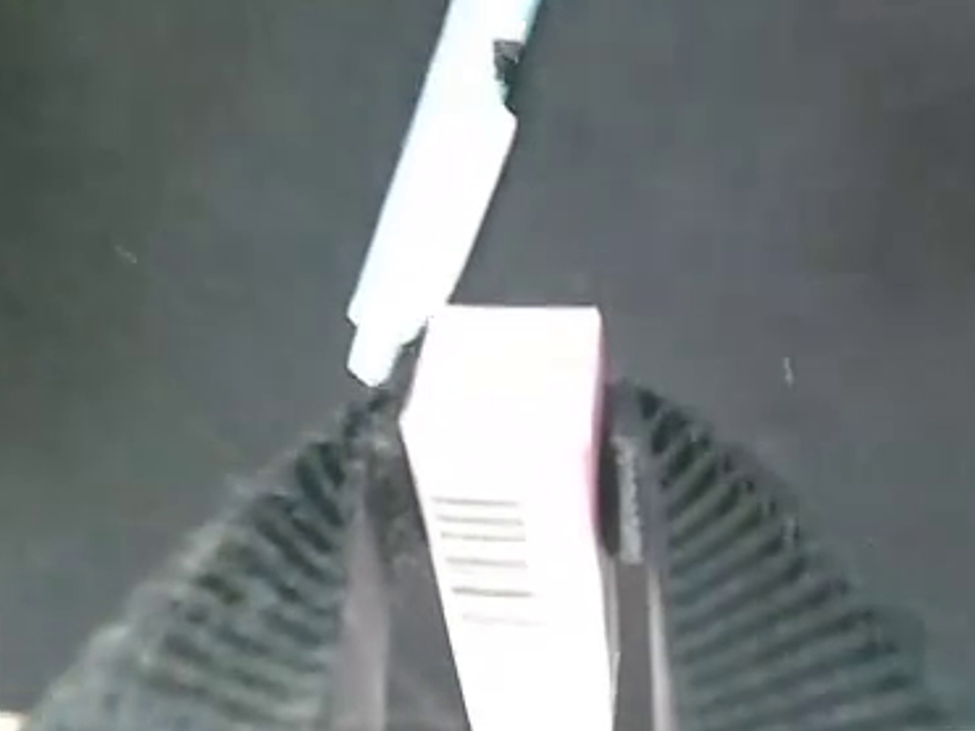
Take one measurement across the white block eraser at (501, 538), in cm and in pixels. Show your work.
Physical span ≈ 1.7 cm
Edges: (430, 541), (598, 535)
Apparent span = √((598 − 430)² + (541 − 535)²) = 168 px
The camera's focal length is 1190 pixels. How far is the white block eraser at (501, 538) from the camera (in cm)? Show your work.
Distance from the camera = focal length × physical span / apparent span = 1190 × 1.7 / 168 = 12.0 cm
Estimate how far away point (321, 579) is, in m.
0.098
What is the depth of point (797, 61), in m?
0.236
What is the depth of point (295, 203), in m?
0.232
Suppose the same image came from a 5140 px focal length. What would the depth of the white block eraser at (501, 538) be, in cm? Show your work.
Distance from the camera = focal length × physical span / apparent span = 5140 × 1.7 / 168 = 52.0 cm
